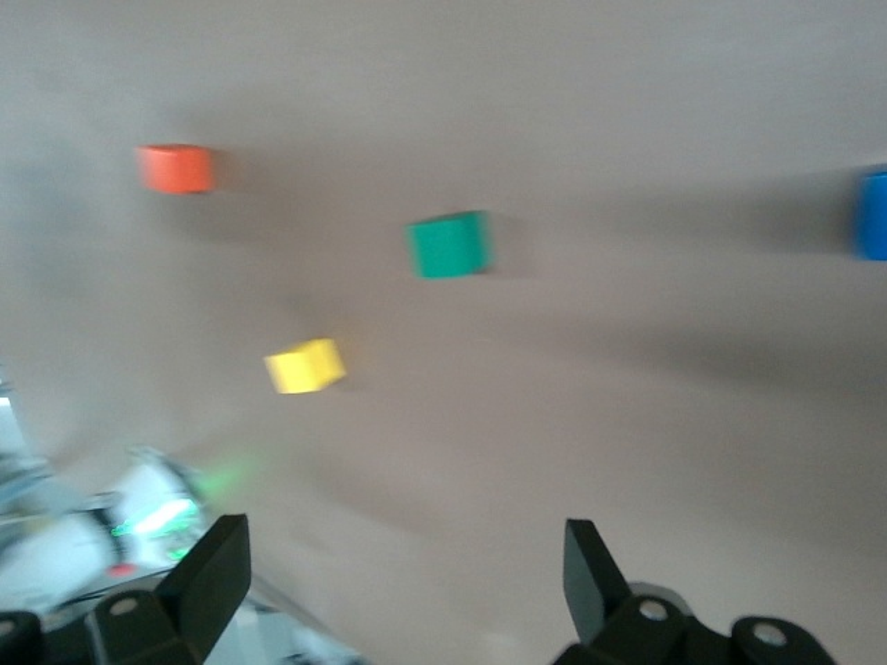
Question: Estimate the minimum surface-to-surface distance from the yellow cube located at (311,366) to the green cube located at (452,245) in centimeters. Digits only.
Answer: 17.7

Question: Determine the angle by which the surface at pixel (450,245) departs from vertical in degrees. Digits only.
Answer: 88

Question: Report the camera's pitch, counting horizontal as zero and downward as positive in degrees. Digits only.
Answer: 51

